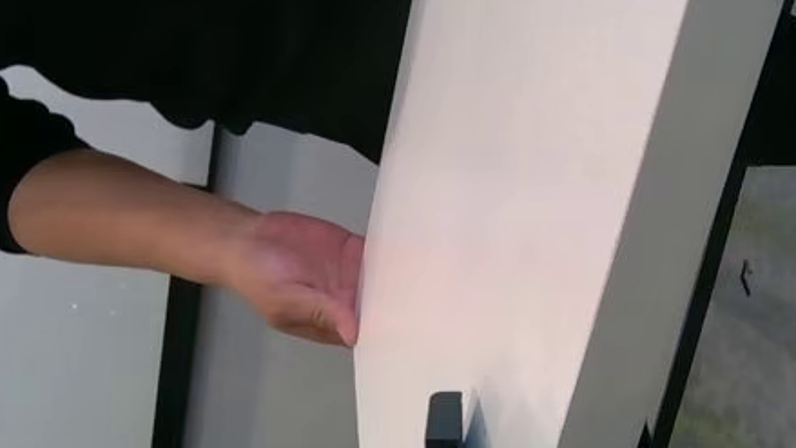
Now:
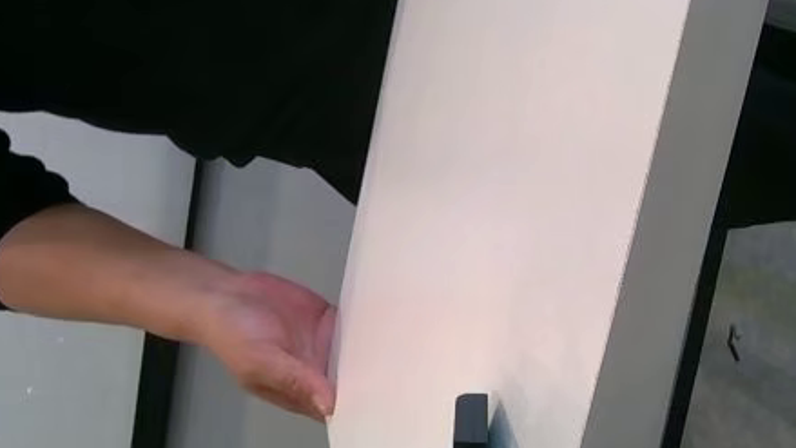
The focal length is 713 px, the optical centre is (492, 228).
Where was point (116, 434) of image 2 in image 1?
[148, 343]
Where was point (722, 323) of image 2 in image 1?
[736, 259]
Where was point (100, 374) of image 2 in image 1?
[131, 286]
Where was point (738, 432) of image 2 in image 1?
[745, 364]
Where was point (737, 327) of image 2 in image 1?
[750, 262]
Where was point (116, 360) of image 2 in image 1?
[146, 273]
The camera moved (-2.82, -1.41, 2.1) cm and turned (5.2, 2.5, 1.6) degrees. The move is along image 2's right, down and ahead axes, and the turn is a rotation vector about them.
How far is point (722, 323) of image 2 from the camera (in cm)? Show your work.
In image 1: (736, 259)
Lens distortion: small
Corrected for the turn = (736, 259) rotated by (-5.2, -2.5, -1.6) degrees = (705, 317)
Parallax in x = 705 - 722 = -17 px
Pixels from centre = 705 - 492 = 213 px
Depth = (focal length * move right - pixels from centre * move ahead) / parallax = (713 * (-2.82) - 213 * 2.1) / (-17) = (-2010.66 - 447.3) / (-17) = -2457.96 / (-17) = 144.6 cm
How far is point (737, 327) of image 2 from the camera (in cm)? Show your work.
In image 1: (750, 262)
Lens distortion: small
Corrected for the turn = (750, 262) rotated by (-5.2, -2.5, -1.6) degrees = (719, 320)
Parallax in x = 719 - 737 = -18 px
Pixels from centre = 719 - 492 = 227 px
Depth = (focal length * move right - pixels from centre * move ahead) / parallax = (713 * (-2.82) - 227 * 2.1) / (-18) = (-2010.66 - 476.7) / (-18) = -2487.36 / (-18) = 138.2 cm
